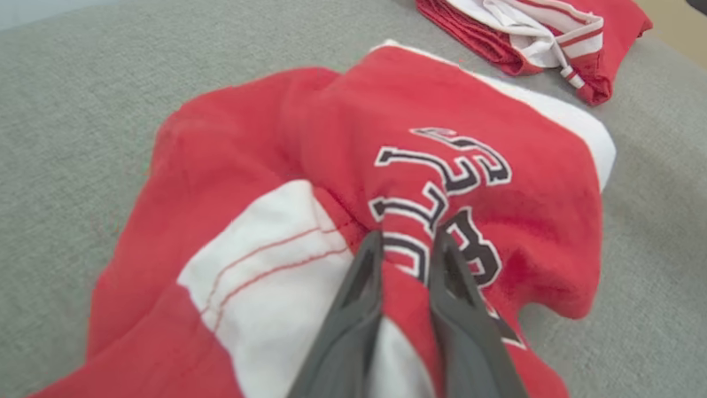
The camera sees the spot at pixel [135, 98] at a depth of 210 millimeters.
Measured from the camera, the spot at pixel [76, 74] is 220 millimeters away.
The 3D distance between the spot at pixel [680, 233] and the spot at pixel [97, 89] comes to 297 millimeters.
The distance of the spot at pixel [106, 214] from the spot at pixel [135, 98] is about 71 millimeters.
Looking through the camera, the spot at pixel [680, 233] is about 207 millimeters away.
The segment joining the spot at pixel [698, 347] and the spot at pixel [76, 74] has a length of 308 millimeters.
